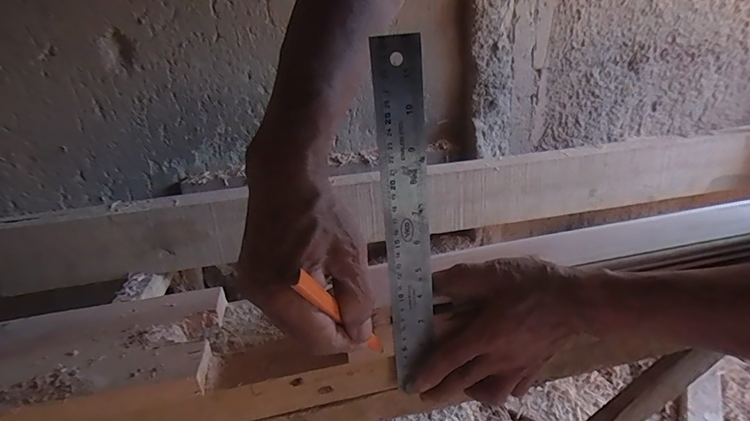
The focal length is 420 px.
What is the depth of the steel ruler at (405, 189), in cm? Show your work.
Edge pixels: (378, 35), (405, 386)
Real span: about 27.7 cm
Span in pixels = sqrt((405 - 378)^2 + (386 - 35)^2) = 352 px
Distance = focal length * real span / span in pixels = 420 * 27.7 / 352 = 33.1 cm
